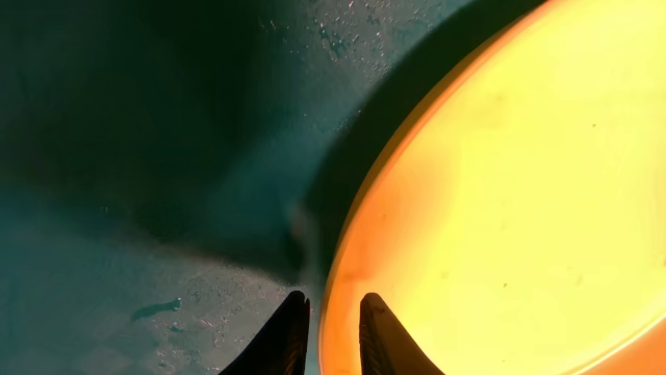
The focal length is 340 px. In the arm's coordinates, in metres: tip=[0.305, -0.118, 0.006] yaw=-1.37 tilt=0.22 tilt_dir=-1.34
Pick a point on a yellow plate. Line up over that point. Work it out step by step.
Yellow plate: pixel (503, 241)
Where the gripper would land: (325, 289)
Offset right in the image ≈ 0.059 m
Offset up in the image ≈ 0.009 m
Image right, in the arm's axes = (cos(yaw), sin(yaw)) = (cos(-1.37), sin(-1.37)) = (0.199, -0.980)
Image up, in the arm's axes = (-sin(yaw), cos(yaw)) = (0.980, 0.199)
Move = offset right × image right + offset up × image up = 0.059 × (0.199, -0.980) + 0.009 × (0.980, 0.199) = (0.021, -0.056) m
Target = tip + move = (0.305, -0.118) + (0.021, -0.056) = (0.326, -0.174) m
Distance to move = √(0.021² + (-0.056)²) = 0.060 m
Lined up before moving (within 0.02 m)? 0.060 ≥ 0.02, so no
